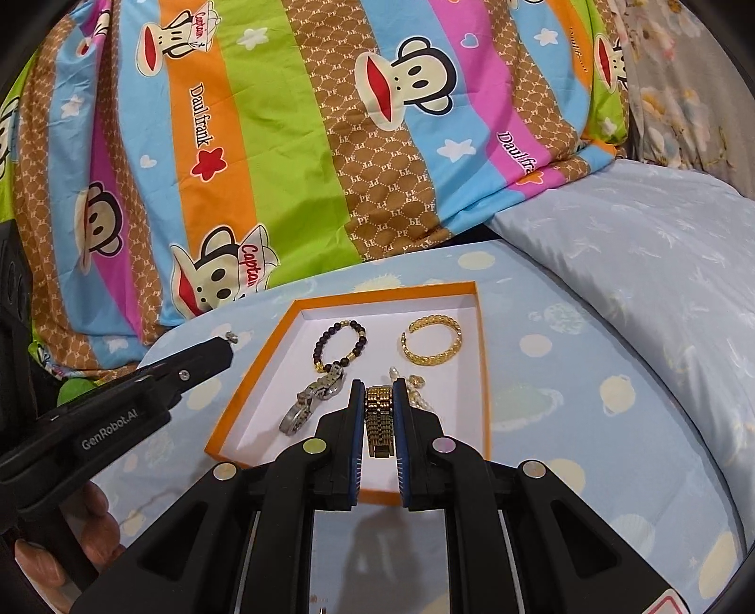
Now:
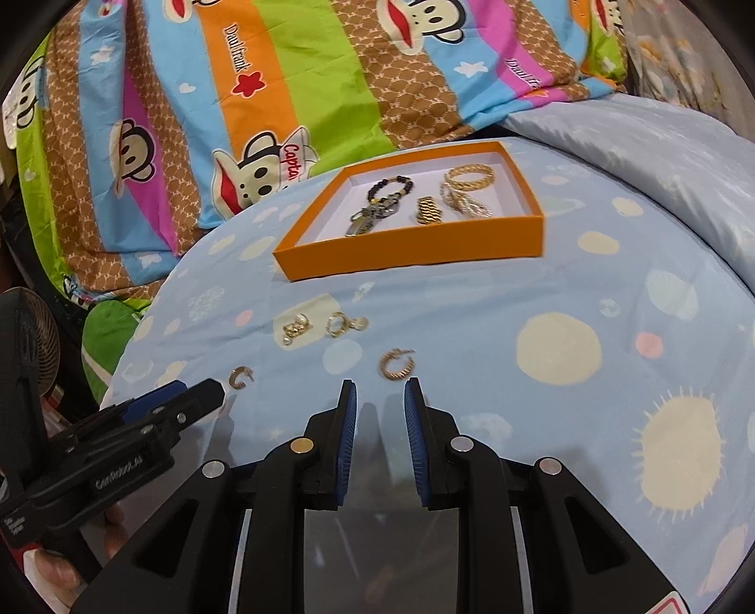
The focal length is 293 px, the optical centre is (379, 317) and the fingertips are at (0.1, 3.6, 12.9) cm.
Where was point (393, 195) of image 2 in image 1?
[339, 364]
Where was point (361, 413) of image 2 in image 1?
out of view
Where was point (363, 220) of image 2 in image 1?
[299, 410]
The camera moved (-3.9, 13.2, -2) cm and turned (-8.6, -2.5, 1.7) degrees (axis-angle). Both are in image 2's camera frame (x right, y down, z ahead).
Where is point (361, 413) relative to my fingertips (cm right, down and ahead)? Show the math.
Same point in image 1: out of view, so can't triangulate
Estimated depth ≈ 14.0 cm
Right of the camera ≈ -0.9 cm
Down from the camera ≈ 4.8 cm
Offset = (right, down, depth) − fingertips = (-0.9, 4.8, 14.0) − (0.1, 3.6, 12.9) = (-1.0, 1.2, 1.1) cm
If I closed now, would that point be between the fingertips? maybe
